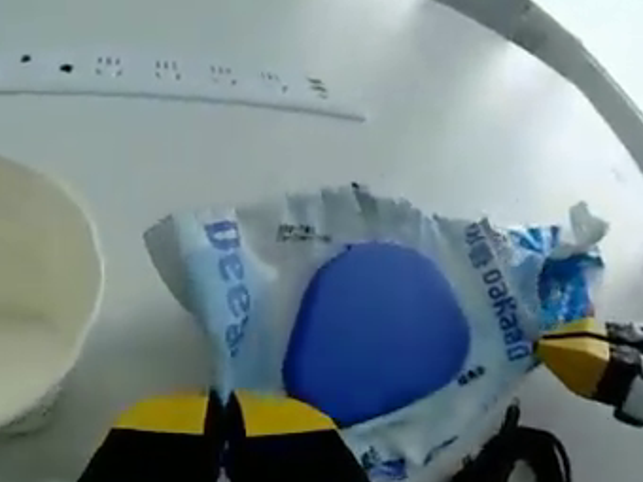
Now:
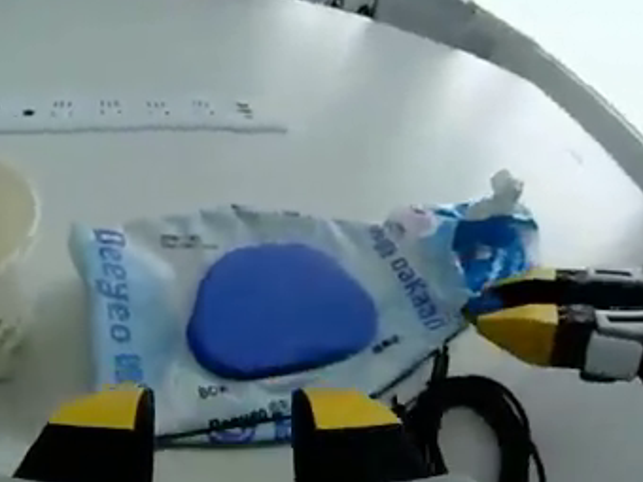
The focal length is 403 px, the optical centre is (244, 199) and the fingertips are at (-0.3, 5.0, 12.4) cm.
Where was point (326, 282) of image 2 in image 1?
[427, 296]
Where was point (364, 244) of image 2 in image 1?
[460, 250]
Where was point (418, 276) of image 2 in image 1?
[510, 294]
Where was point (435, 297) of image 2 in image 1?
[523, 319]
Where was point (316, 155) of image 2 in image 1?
[396, 149]
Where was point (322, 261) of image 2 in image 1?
[427, 269]
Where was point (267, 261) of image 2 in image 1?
[377, 265]
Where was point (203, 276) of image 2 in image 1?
[310, 280]
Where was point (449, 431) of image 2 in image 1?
out of view
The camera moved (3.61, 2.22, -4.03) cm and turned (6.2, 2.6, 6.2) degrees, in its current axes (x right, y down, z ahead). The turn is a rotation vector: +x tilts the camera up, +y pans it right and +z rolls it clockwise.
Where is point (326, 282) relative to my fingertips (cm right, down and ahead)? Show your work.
Same point in image 1: (427, 296)
Lens distortion: too large to triangulate
Depth ≈ 22.0 cm
Right of the camera ≈ 4.6 cm
Down from the camera ≈ 4.7 cm
From the fingertips = (right, down, depth) - fingertips = (4.6, 4.7, 22.0) - (-0.3, 5.0, 12.4) = (4.9, -0.3, 9.6) cm
Is that point where the fingertips would close? no
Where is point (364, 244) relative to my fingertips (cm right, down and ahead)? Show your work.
Same point in image 1: (460, 250)
Lens distortion: too large to triangulate
Depth ≈ 25.4 cm
Right of the camera ≈ 7.8 cm
Down from the camera ≈ 3.0 cm
From the fingertips = (right, down, depth) - fingertips = (7.8, 3.0, 25.4) - (-0.3, 5.0, 12.4) = (8.1, -2.0, 13.0) cm
Is that point where the fingertips would close? no
